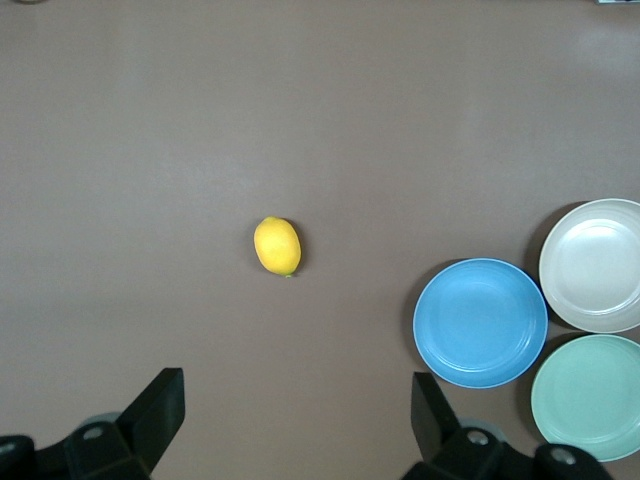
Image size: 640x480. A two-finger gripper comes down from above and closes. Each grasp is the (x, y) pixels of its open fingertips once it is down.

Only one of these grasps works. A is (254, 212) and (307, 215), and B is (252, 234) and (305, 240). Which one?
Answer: B

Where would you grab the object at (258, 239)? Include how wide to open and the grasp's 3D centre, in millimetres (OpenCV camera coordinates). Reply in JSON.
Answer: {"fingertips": [[250, 247], [307, 245]], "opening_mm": 84, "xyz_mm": [-65, 3, 572]}

